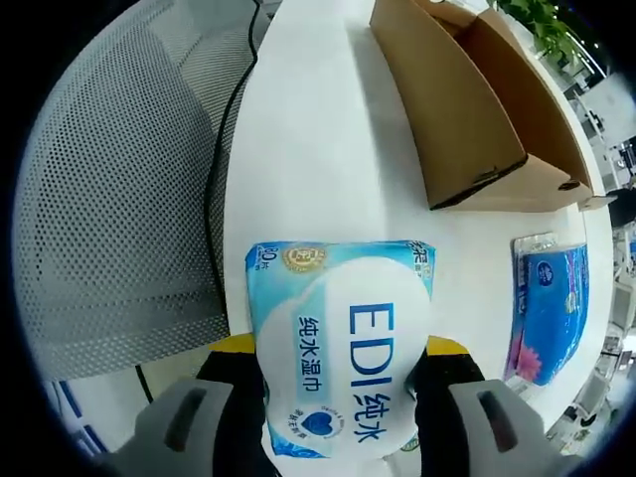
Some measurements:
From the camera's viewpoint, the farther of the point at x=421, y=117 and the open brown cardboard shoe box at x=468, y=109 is the point at x=421, y=117.
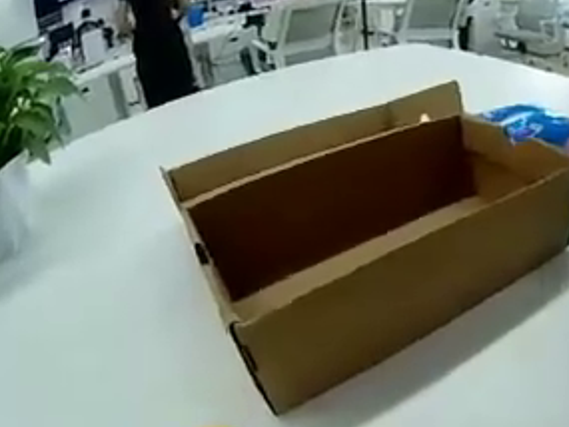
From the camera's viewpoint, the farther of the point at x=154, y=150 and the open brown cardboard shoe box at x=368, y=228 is the point at x=154, y=150.
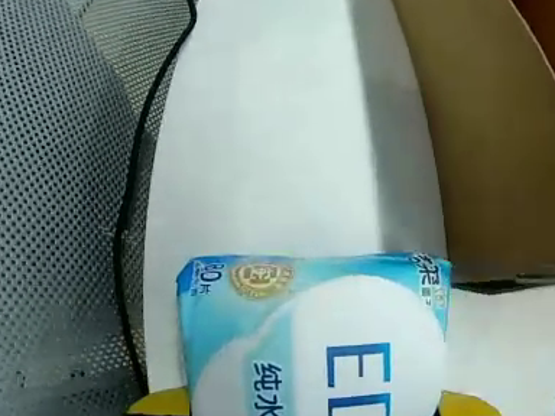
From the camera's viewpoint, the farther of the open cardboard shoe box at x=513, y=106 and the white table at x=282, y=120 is the white table.
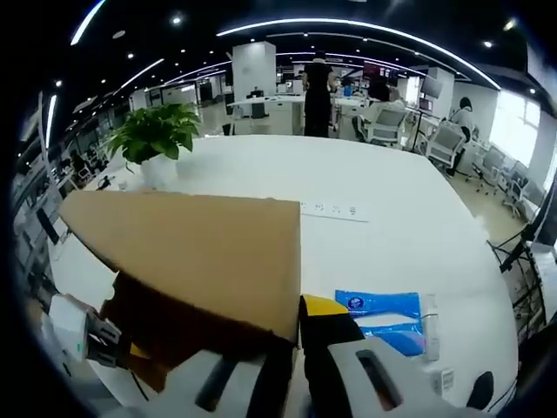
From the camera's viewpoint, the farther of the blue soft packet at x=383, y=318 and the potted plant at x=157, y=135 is the potted plant.
